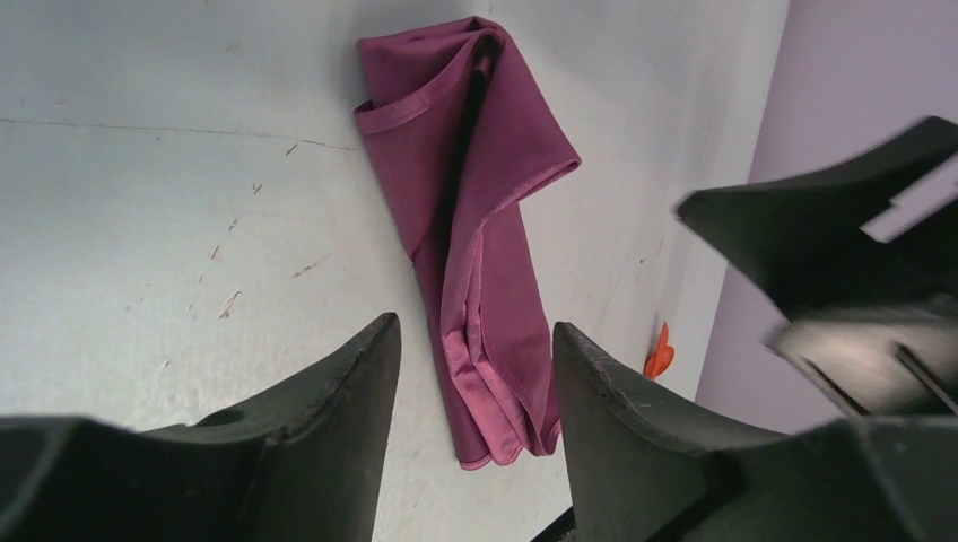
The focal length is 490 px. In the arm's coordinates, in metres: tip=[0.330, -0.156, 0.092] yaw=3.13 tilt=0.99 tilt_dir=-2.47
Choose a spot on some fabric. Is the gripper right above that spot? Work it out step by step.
Fabric: pixel (467, 143)
Where the gripper would land: (321, 274)
Offset right in the image ≈ 0.057 m
Offset up in the image ≈ 0.051 m
Image right, in the arm's axes = (cos(yaw), sin(yaw)) = (cos(3.13), sin(3.13)) = (-1.000, 0.012)
Image up, in the arm's axes = (-sin(yaw), cos(yaw)) = (-0.012, -1.000)
Move = offset right * image right + offset up * image up = 0.057 * (-1.000, 0.012) + 0.051 * (-0.012, -1.000) = (-0.058, -0.050) m
New position = tip + move = (0.330, -0.156) + (-0.058, -0.050) = (0.272, -0.206) m
Length of the move = sqrt((-0.058)^2 + (-0.050)^2) = 0.077 m
Lined up (within 0.02 m)? 0.077 >= 0.02, so no
